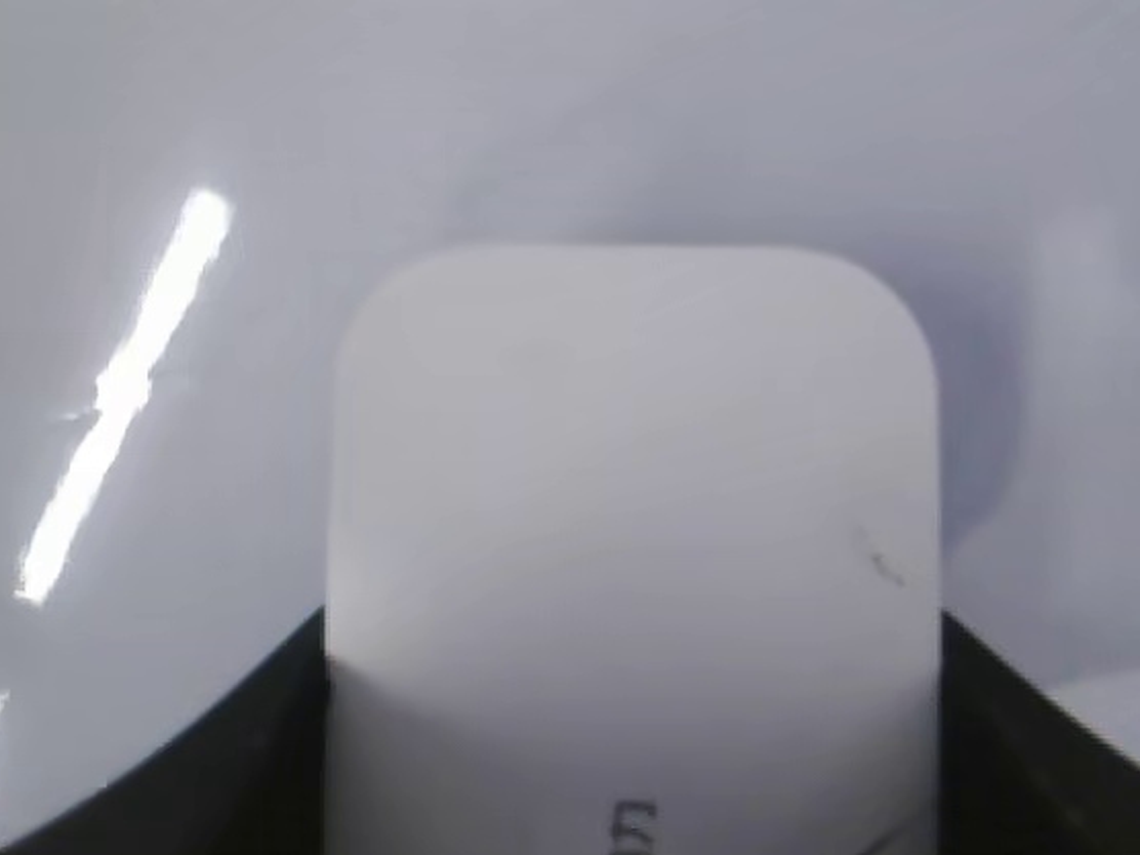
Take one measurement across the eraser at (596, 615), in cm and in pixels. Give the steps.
Real span: about 6.0 cm
Edges: (327, 615), (940, 615)
Span in the image = 940 - 327 = 613 px
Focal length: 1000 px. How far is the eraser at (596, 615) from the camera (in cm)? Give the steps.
Depth = focal length * real span / span in the image = 1000 * 6.0 / 613 = 9.8 cm
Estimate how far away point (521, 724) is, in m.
0.10
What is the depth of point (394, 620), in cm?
9.9
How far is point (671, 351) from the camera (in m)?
0.10
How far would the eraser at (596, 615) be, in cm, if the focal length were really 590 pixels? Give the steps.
Depth = focal length * real span / span in the image = 590 * 6.0 / 613 = 5.8 cm
